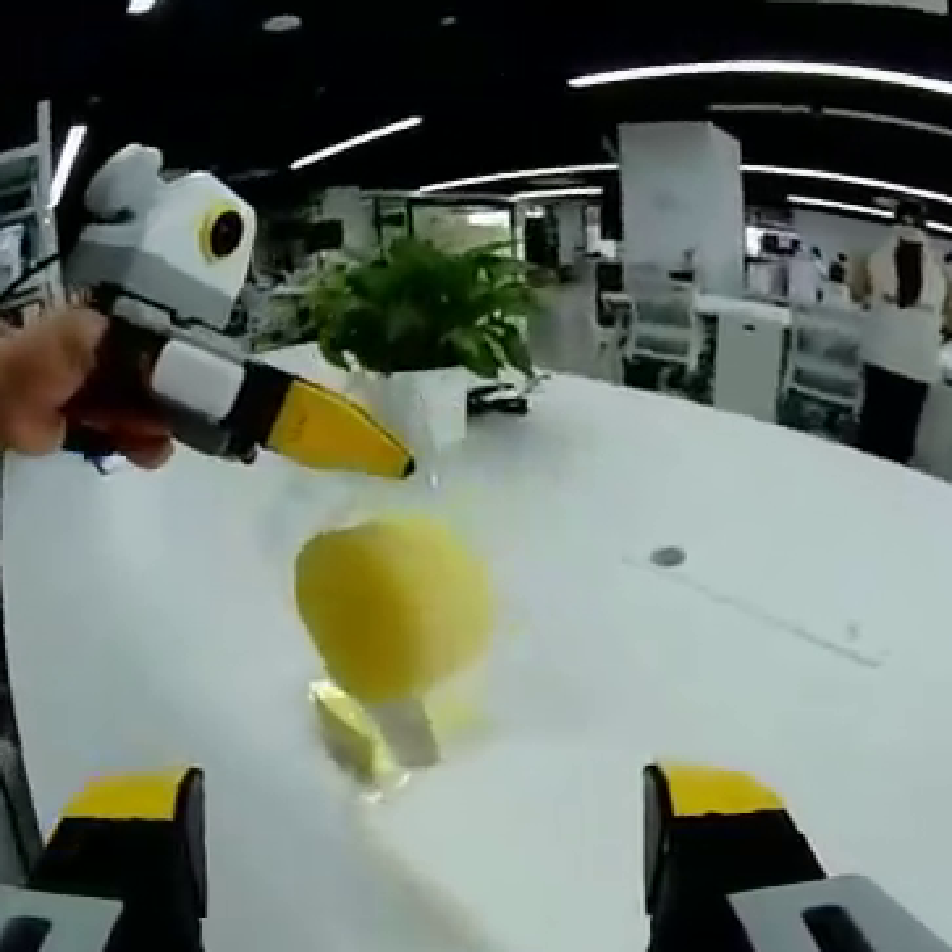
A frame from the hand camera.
**If you wanted to hide one of these under the other, which would go on top, the yellow silicone block seen at 394,594 or the plant?**
the plant

**Suppose you skip the plant except when it is nearer the camera than the yellow silicone block seen at 394,594. Do you skip the plant?**
yes

**Which would a tape measure from the camera show a smaller reading for, the yellow silicone block seen at 394,594 or the plant?**
the yellow silicone block

**In a largest-first ranking, would it be wrong to place the plant ahead of the yellow silicone block seen at 394,594?**
no

**In pixel coordinates with the origin at the top-left and y increasing downward, which has the larger y value: the plant or the yellow silicone block seen at 394,594?**
the yellow silicone block

